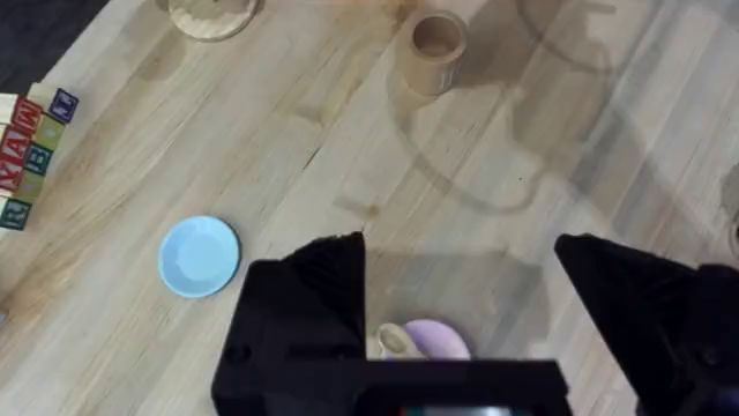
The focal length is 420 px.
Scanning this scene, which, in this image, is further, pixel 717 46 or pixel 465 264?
pixel 717 46

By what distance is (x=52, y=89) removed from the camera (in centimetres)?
43.3

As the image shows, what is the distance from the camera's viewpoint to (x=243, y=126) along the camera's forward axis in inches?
17.44

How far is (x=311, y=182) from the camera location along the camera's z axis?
425 millimetres

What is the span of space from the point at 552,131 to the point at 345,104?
0.694ft

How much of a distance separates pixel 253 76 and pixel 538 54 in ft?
0.997

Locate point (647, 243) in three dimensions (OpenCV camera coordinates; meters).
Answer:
(0.262, 0.029, 0.392)

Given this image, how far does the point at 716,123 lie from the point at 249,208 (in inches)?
18.47

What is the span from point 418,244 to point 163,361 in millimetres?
264

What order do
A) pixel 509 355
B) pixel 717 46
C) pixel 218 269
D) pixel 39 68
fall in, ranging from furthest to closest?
pixel 39 68
pixel 717 46
pixel 218 269
pixel 509 355

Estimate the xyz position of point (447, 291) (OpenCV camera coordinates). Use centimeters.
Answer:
(7.6, 7.4, 39.3)

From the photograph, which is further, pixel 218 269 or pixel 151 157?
pixel 151 157

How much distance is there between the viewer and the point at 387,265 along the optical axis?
40.2 centimetres

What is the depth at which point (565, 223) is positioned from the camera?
1.313 ft

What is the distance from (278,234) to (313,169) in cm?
7.4

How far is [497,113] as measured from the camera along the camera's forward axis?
429mm

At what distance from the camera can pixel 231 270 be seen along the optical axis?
40.0 centimetres

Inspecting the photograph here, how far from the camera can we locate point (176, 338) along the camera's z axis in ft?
1.304

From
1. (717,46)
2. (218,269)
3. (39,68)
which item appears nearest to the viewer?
(218,269)

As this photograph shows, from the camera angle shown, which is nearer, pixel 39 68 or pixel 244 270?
pixel 244 270

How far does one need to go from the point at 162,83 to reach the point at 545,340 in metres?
0.469

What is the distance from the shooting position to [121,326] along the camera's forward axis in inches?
15.87

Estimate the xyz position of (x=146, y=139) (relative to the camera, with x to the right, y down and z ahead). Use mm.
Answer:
(-233, -77, 446)
